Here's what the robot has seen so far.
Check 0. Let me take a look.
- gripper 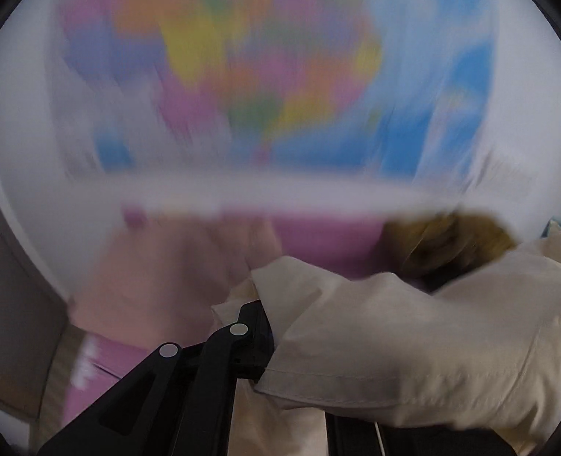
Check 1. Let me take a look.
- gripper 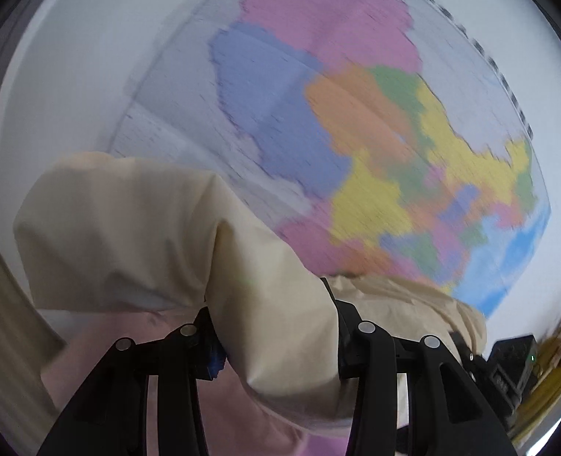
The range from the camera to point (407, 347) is 0.069 m.
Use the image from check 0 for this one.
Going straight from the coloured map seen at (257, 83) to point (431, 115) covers 0.246 m.
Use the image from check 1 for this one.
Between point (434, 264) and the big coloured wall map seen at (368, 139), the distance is 0.236 m.
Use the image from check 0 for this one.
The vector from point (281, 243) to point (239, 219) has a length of 0.083 m.
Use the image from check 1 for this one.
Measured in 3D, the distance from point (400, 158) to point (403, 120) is 0.055 m.
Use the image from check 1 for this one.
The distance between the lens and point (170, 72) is 0.243 m.
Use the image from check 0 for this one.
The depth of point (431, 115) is 0.245 m.
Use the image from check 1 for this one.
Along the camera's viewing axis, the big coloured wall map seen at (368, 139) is 0.268 m out.
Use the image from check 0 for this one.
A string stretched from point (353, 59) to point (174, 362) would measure 0.322 m.
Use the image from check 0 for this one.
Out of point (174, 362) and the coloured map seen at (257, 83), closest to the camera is point (174, 362).
